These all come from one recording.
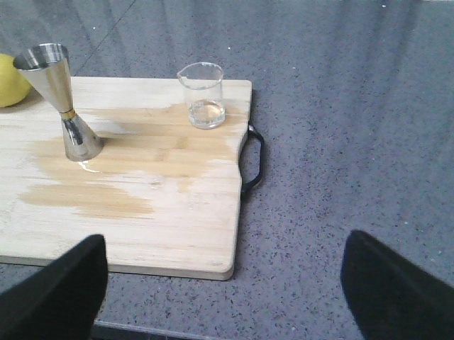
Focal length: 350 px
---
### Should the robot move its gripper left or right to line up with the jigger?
left

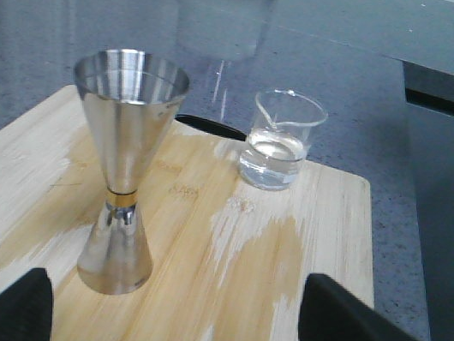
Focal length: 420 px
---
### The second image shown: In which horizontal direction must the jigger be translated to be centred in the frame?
right

